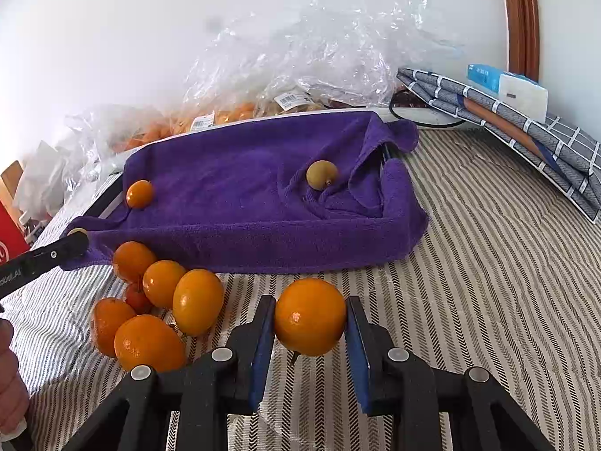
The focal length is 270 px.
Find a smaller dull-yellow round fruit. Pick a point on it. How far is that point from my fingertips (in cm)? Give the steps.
Where the fingertips would meet: pixel (311, 309), depth ≈ 12.9 cm
Smaller dull-yellow round fruit: pixel (322, 173), depth ≈ 22.6 cm
Forward = object depth − fingertip depth = 22.6 − 12.9 = 9.7 cm
Right of the fingertips ≈ 1.0 cm
Down from the fingertips ≈ -8.8 cm
Distance = √(forward² + right² + down²) = √(9.7² + 1.0² + (-8.8)²) = 13.1 cm
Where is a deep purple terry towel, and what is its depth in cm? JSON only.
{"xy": [234, 203], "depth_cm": 24.5}
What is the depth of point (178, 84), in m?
0.436
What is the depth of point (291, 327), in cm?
10.1
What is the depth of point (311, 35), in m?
0.355
